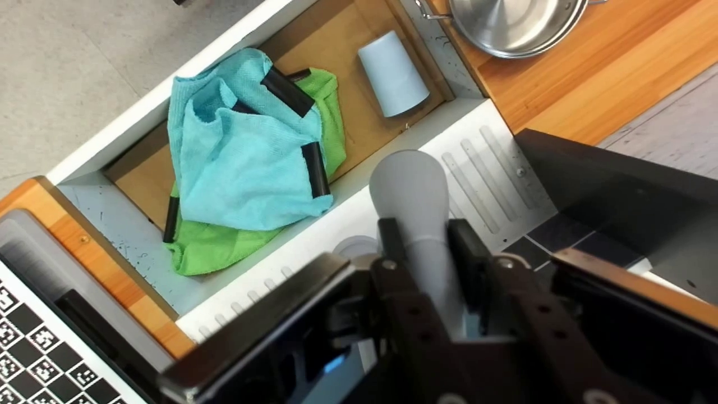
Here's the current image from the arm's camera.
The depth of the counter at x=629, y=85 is 31.6 cm.
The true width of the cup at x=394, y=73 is 4.1 cm.
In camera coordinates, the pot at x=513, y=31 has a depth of 29.2 cm.
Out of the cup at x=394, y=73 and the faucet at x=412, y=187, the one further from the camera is the cup.
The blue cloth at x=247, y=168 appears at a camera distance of 36.8 cm.
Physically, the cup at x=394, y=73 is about 6.6 cm in length.
